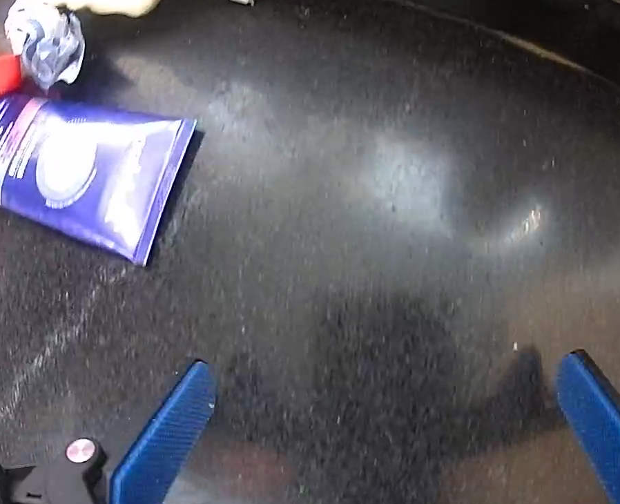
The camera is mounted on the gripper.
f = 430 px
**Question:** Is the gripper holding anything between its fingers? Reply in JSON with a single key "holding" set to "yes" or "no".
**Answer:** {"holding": "no"}

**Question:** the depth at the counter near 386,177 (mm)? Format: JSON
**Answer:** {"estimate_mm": 138}

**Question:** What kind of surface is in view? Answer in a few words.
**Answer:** A dark, glossy, speckled surface

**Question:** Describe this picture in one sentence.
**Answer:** A gripper with blue fingers is over a dark, shiny surface, with a purple tube and a crumpled silvery-white item toward the upper left.

